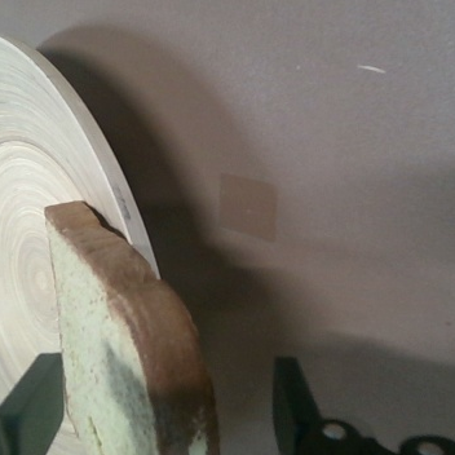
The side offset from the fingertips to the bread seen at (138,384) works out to 0.008 metres to the left.
